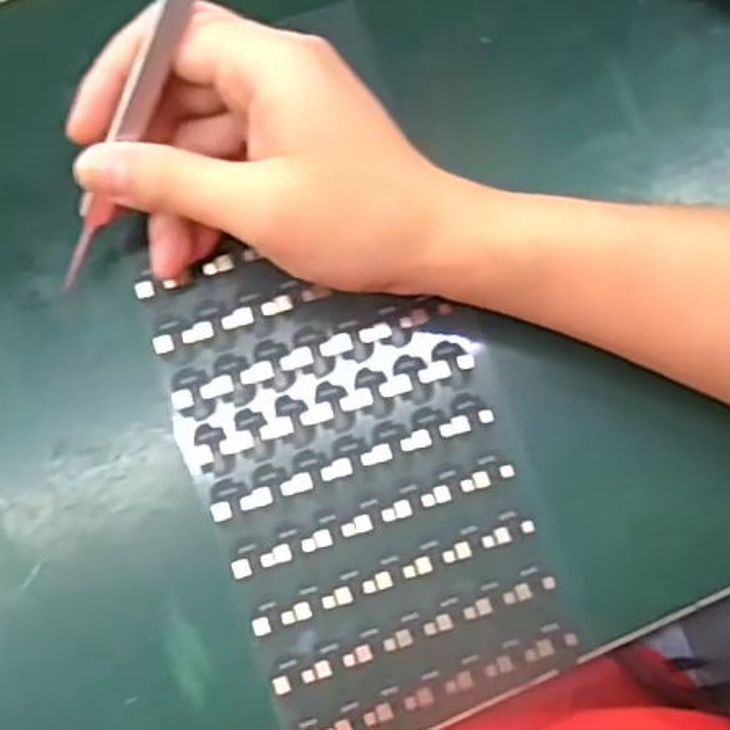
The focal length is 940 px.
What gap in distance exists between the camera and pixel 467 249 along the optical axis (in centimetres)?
29.2

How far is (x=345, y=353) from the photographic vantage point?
0.34 metres

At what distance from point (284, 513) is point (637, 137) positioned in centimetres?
19.0

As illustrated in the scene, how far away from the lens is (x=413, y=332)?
33.7 centimetres

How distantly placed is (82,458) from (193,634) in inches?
2.83

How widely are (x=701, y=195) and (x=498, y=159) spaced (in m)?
0.08

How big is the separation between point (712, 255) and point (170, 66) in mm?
177

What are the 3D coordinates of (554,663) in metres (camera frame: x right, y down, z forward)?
(0.066, 0.103, 0.319)

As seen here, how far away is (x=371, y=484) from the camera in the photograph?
32.8 centimetres

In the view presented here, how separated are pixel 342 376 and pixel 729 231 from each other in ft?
0.45

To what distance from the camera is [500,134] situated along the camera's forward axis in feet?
1.14

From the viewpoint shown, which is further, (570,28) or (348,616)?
(570,28)

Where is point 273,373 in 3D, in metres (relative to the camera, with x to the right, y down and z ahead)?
(-0.032, 0.003, 0.333)

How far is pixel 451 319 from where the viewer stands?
33.8 centimetres

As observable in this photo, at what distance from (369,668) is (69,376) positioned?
14.5 centimetres

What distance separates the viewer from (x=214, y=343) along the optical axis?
33.6 centimetres

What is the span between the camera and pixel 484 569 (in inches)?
12.77

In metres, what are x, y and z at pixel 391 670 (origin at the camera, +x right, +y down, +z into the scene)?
(0.009, 0.105, 0.319)

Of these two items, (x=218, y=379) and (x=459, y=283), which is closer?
(x=459, y=283)

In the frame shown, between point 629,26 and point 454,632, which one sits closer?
point 454,632

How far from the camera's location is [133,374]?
0.33 m
